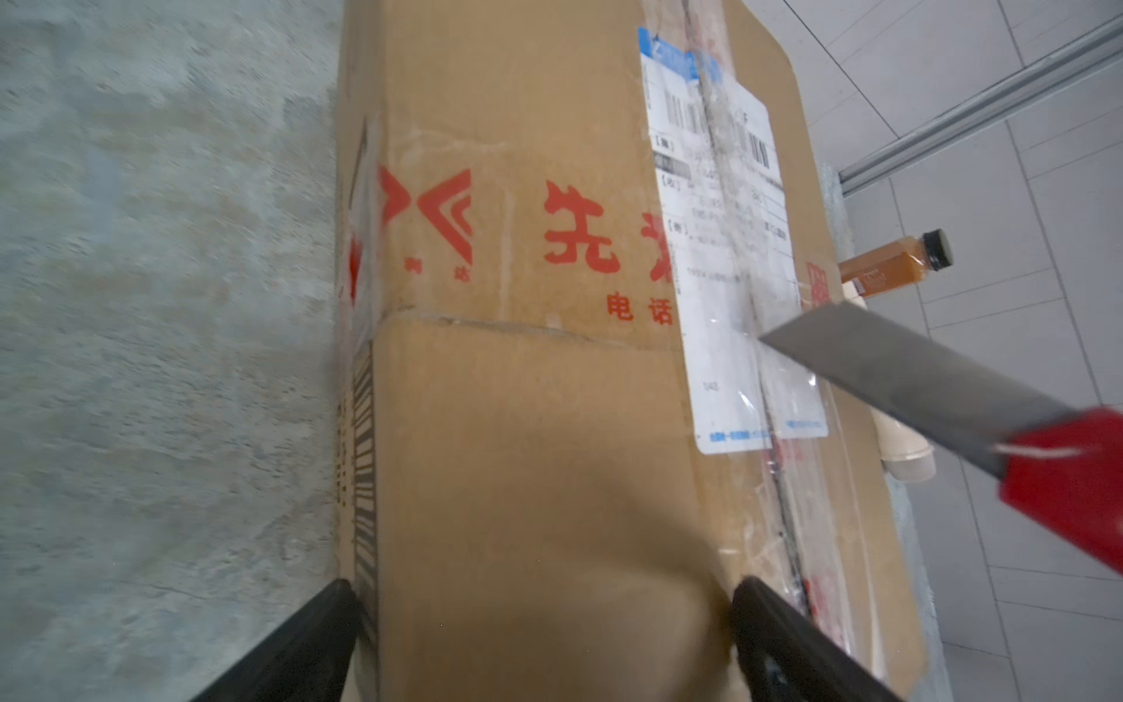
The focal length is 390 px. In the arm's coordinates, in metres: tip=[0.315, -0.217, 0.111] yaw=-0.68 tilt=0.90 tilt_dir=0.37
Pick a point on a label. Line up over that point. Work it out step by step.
Label: at (727, 357)
Going straight down, the gripper lands at: (538, 601)
Gap right in the image: about 0.047 m
Gap up in the image: about 0.058 m
Image right, in the arm's axes = (cos(yaw), sin(yaw)) = (cos(-0.68), sin(-0.68)) = (0.778, -0.629)
Image up, in the arm's axes = (-sin(yaw), cos(yaw)) = (0.629, 0.778)
Move = gap right * image right + gap up * image up = 0.047 * (0.778, -0.629) + 0.058 * (0.629, 0.778) = (0.073, 0.016) m
New position = tip + move = (0.315, -0.217) + (0.073, 0.016) = (0.388, -0.201) m
Length of the move = sqrt(0.073^2 + 0.016^2) = 0.075 m
Lined up already (within 0.02 m)? 0.075 >= 0.02, so no
